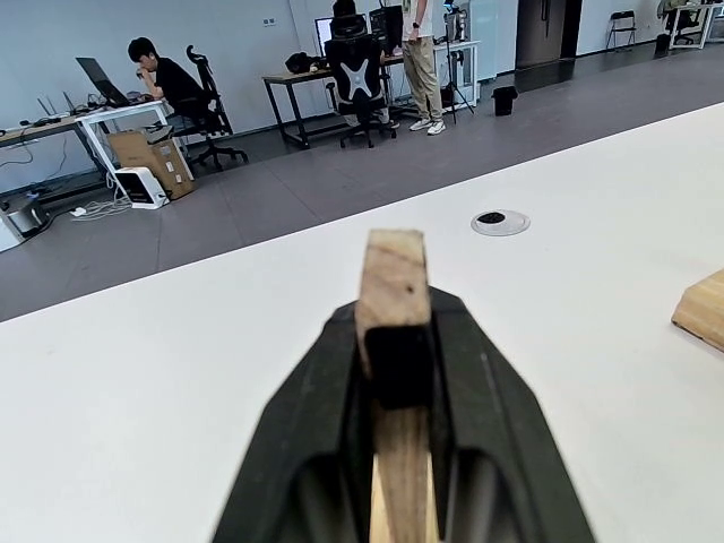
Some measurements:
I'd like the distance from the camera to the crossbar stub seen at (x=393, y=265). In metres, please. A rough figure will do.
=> 0.08m
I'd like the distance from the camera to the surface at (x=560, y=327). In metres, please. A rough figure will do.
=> 0.23m
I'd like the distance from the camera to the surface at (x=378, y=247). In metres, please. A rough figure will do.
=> 0.08m
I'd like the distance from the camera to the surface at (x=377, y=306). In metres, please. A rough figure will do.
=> 0.07m
